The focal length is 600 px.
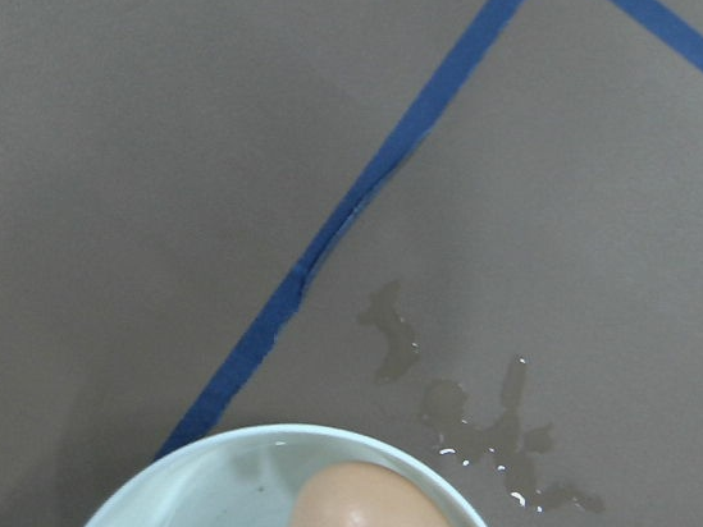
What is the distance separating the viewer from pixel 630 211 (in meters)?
0.202

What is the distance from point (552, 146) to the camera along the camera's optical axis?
201mm

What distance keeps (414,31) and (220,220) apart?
0.089 meters

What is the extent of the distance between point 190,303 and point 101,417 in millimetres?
47

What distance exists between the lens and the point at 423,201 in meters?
0.198

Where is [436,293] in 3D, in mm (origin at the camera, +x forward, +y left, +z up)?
(198, -28, -10)

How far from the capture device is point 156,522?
7.30 inches

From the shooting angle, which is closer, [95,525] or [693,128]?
[95,525]

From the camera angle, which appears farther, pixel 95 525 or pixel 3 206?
pixel 3 206

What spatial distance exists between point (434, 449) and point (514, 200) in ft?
0.287

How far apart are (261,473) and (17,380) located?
0.279 ft

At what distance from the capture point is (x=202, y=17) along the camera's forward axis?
194 millimetres

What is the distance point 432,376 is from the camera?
198 mm

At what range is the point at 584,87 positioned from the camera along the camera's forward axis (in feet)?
0.661

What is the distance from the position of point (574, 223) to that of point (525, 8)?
7.3 centimetres

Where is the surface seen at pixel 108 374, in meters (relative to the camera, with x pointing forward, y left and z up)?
(0.192, 0.079, -0.036)

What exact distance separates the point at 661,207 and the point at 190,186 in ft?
0.517

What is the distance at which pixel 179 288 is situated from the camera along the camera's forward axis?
0.194 meters

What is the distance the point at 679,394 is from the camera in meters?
0.203

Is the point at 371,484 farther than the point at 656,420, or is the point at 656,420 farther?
the point at 656,420

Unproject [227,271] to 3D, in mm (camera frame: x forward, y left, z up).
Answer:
(195, 41, -3)
